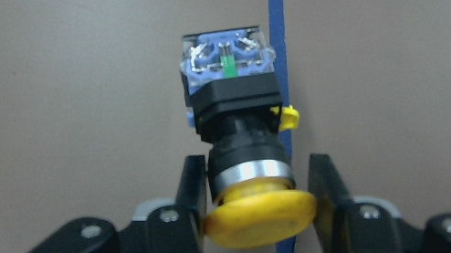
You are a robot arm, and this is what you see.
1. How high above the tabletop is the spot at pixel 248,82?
7.6 cm
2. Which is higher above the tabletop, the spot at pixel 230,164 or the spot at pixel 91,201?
the spot at pixel 230,164
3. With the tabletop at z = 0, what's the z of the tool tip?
4.7 cm
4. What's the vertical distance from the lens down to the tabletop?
20.1 cm
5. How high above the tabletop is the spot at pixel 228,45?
7.1 cm
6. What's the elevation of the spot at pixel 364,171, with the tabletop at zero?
0.0 cm
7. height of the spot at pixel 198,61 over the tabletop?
7.0 cm
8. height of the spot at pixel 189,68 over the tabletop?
7.1 cm
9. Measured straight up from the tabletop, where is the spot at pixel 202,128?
6.8 cm
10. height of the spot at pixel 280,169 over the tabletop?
7.5 cm
